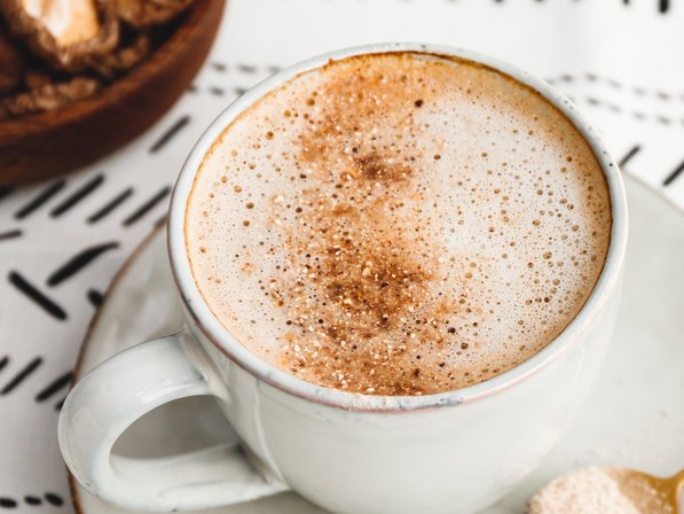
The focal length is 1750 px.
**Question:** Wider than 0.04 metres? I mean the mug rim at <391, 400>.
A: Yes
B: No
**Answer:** A

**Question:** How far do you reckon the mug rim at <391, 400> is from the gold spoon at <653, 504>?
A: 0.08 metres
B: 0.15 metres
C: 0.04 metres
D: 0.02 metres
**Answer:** A

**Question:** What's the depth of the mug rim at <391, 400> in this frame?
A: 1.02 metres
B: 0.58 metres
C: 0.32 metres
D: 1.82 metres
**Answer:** C

